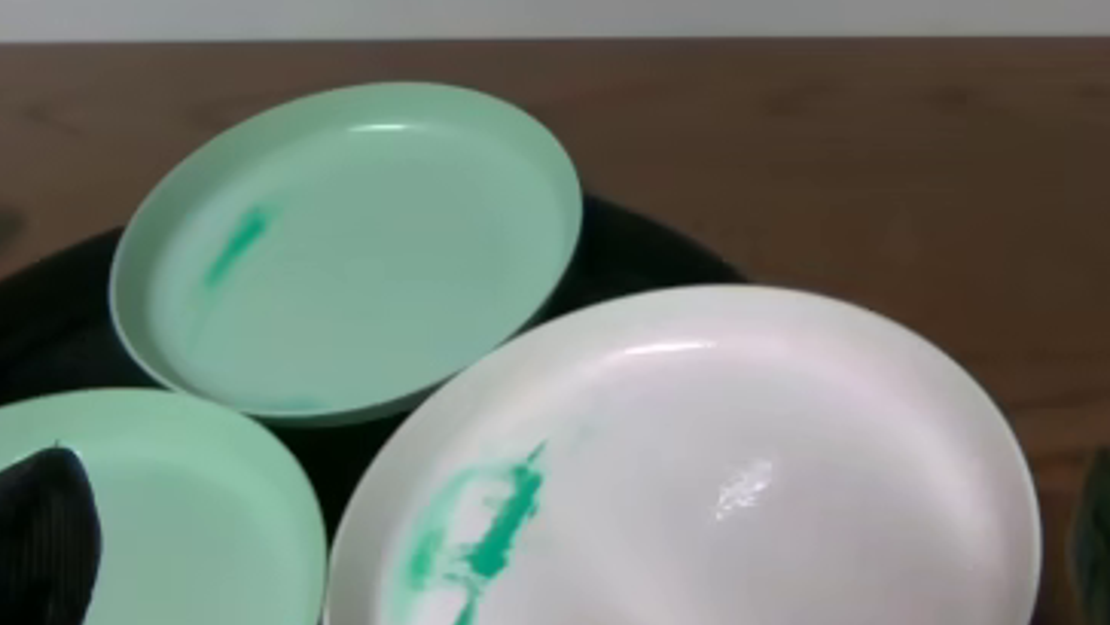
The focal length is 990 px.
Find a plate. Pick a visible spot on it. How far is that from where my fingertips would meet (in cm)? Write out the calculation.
Where the fingertips would meet: pixel (565, 536), depth ≈ 9.5 cm
Plate: pixel (687, 525), depth ≈ 28.4 cm
Ahead = object depth - fingertip depth = 28.4 - 9.5 = 18.9 cm
Right of the fingertips ≈ 3.5 cm
Down from the fingertips ≈ 6.7 cm
Total distance = sqrt(ahead^2 + right^2 + down^2) = sqrt(18.9^2 + 3.5^2 + 6.7^2) = 20.4 cm
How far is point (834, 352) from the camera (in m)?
0.31
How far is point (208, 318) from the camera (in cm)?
37.6
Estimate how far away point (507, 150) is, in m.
0.42
